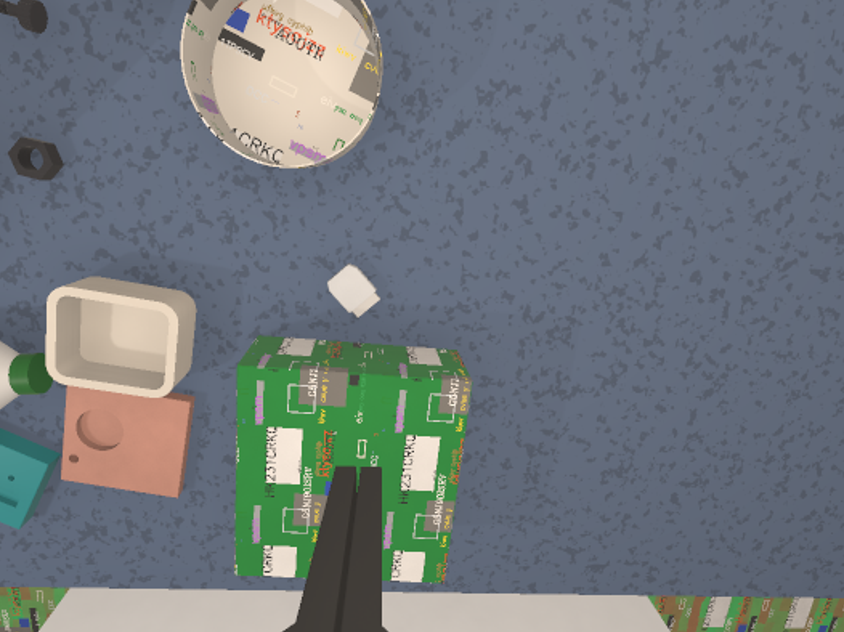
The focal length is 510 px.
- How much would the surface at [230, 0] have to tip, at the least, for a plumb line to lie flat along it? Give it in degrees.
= 2
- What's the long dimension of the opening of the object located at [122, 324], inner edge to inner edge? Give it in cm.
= 8
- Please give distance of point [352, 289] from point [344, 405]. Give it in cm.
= 9
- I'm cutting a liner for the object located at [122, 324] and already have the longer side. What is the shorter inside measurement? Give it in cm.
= 6
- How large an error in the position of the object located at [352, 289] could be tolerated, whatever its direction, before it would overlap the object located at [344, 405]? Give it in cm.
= 2
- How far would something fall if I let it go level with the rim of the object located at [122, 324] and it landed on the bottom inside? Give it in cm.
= 3
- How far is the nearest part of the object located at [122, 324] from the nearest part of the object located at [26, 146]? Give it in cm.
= 7
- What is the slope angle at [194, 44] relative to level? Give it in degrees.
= 89
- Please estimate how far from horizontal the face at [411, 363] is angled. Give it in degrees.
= 90
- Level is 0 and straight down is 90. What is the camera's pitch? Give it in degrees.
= 74
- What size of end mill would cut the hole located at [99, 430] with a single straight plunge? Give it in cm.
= 4
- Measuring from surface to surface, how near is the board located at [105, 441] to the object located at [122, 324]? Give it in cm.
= 1
